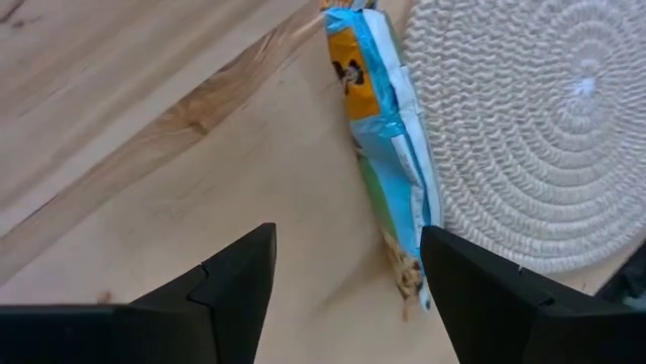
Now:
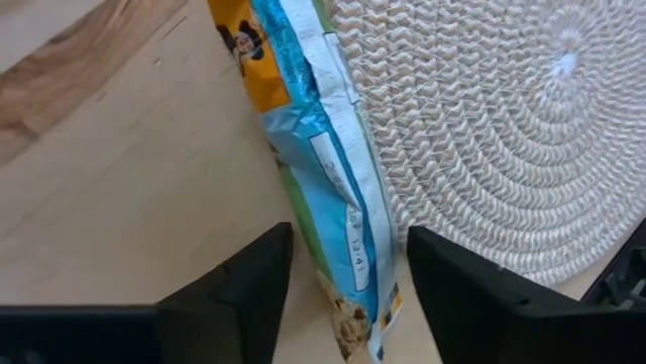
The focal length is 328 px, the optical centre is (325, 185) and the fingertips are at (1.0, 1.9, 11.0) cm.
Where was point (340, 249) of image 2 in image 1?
[405, 217]
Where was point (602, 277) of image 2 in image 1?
[620, 269]
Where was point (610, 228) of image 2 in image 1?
[626, 225]
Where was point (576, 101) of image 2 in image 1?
[595, 116]
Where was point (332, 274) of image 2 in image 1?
[398, 235]
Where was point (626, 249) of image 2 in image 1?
[642, 246]
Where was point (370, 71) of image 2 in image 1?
[428, 91]
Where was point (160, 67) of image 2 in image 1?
[282, 87]
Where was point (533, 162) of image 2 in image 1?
[555, 165]
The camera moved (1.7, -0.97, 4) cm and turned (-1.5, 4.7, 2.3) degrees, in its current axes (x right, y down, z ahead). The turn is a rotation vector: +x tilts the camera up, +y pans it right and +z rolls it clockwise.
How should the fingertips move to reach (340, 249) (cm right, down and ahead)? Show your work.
Same point in image 1: (405, 217)
Lens distortion: small
Corrected for the turn = (405, 217) rotated by (1.5, -4.7, -2.3) degrees = (378, 205)
Shift in y = 205 − 249 = -44 px
Pixels from centre = 205 − 185 = 20 px
Depth = (focal length × move down − pixels from centre × move ahead) ÷ shift = (328 × (-0.97) − 20 × 4) ÷ (-44) = (-318.16 − 80) ÷ (-44) = -398.16 ÷ (-44) = 9.0 cm
Right of the camera = (x − centre x) × depth ÷ focal length = (340 − 325) × 9.0 ÷ 328 = 0.4 cm
Down from the camera = (y − centre y) × depth ÷ focal length = (249 − 185) × 9.0 ÷ 328 = 1.8 cm
From the fingertips = (right, down, depth) − fingertips = (0.4, 1.8, 9.0) − (1.0, 1.9, 11.0) = (-0.6, -0.1, -2.0) cm
If I closed now, would that point be between the fingertips? yes
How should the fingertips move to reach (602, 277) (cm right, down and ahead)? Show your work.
Same point in image 1: (620, 269)
Lens distortion: small
Corrected for the turn = (620, 269) rotated by (1.5, -4.7, -2.3) degrees = (576, 244)
Shift in y = 244 − 277 = -33 px
Pixels from centre = 244 − 185 = 59 px
Depth = (focal length × move down − pixels from centre × move ahead) ÷ shift = (328 × (-0.97) − 59 × 4) ÷ (-33) = (-318.16 − 236) ÷ (-33) = -554.16 ÷ (-33) = 16.8 cm
Right of the camera ≈ 14.4 cm
Down from the camera ≈ 4.8 cm
From the fingertips = (right, down, depth) − fingertips = (14.4, 4.8, 16.8) − (1.0, 1.9, 11.0) = (13.4, 2.9, 5.8) cm
If I closed now, would that point be between the fingertips? no
